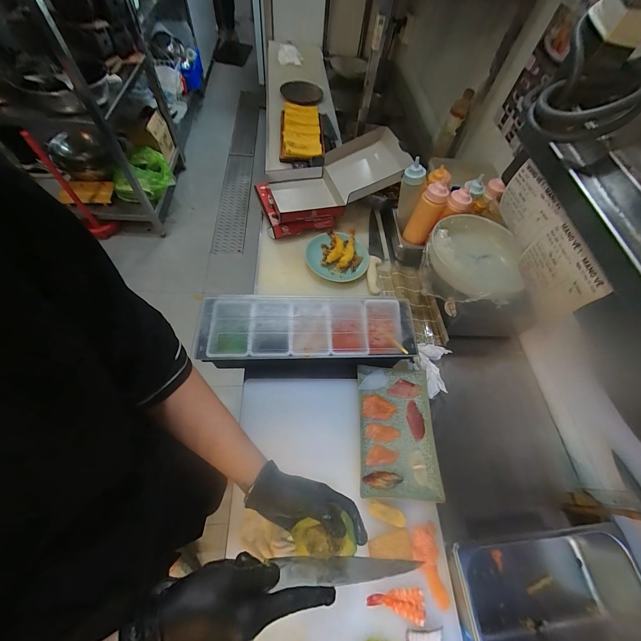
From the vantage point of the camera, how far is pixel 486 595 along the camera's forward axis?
1.638 feet

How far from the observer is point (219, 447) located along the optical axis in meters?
0.38

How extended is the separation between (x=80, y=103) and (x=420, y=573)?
6.537ft

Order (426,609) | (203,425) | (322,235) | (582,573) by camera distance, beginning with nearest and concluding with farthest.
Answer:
(203,425), (426,609), (582,573), (322,235)

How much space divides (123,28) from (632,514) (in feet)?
8.34

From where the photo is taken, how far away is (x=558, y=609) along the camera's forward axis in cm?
51.4

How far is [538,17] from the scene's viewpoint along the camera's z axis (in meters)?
0.73

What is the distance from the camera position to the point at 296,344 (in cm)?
60.2

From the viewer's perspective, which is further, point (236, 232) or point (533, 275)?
point (236, 232)

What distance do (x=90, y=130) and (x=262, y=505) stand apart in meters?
2.23

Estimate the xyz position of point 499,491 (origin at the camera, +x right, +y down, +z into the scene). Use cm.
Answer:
(43.0, 41.2, 65.6)

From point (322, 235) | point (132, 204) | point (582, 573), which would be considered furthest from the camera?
point (132, 204)

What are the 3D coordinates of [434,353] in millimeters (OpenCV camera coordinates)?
(290, 83, 697)

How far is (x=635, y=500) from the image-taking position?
52.0 centimetres

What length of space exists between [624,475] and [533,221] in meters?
0.63

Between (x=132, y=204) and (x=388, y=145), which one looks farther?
(x=132, y=204)

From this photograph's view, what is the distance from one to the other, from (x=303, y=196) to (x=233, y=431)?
0.76 m

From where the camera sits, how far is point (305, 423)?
1.973ft

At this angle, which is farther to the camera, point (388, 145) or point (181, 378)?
point (388, 145)

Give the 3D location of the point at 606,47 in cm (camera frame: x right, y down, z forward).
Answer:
(22.7, -21.7, 21.7)

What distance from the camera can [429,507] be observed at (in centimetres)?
53.6

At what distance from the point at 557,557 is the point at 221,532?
0.66m

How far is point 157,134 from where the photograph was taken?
1.79 metres
